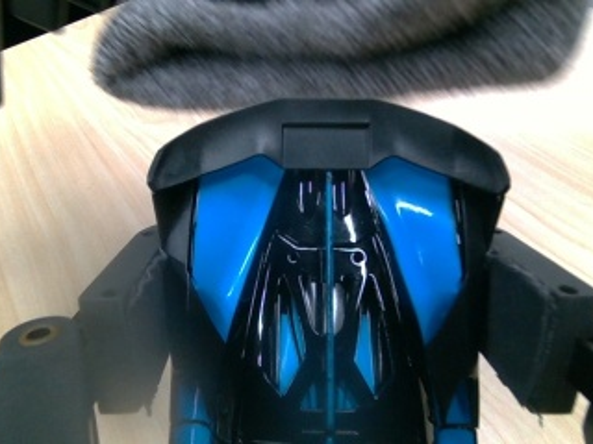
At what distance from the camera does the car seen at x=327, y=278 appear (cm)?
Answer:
About 7.9 centimetres from the camera.
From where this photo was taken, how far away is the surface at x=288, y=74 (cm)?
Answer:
Approximately 12.6 centimetres.
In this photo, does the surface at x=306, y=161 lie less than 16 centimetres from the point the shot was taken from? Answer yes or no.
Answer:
yes
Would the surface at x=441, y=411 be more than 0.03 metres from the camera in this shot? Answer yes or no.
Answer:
yes
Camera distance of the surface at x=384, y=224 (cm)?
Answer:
It's roughly 7.8 centimetres from the lens.
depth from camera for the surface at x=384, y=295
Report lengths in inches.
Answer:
Depth: 3.1 inches.
